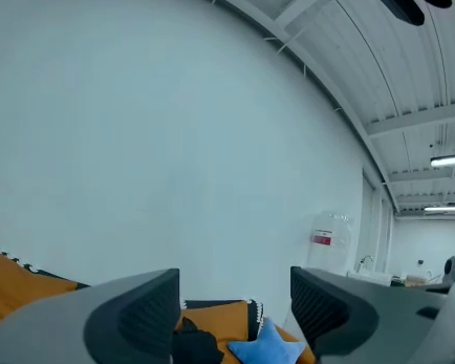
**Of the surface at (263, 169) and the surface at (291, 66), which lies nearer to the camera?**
The surface at (263, 169).

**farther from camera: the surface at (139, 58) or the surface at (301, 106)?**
The surface at (301, 106).

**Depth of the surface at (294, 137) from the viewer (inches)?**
45.2 inches.

